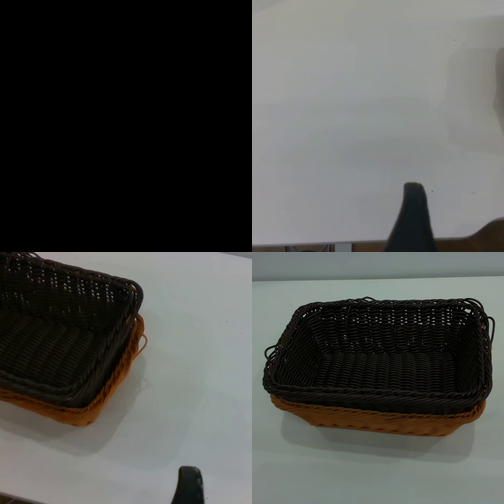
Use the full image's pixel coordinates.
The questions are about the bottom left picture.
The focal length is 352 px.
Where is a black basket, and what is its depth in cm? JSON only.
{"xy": [41, 339], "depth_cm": 55.2}
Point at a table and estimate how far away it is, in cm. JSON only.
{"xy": [250, 356], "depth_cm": 60.6}
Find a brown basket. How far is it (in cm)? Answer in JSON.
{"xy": [96, 406], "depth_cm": 43.2}
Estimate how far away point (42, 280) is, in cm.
52.5
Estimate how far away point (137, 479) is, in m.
0.483
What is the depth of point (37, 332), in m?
0.560
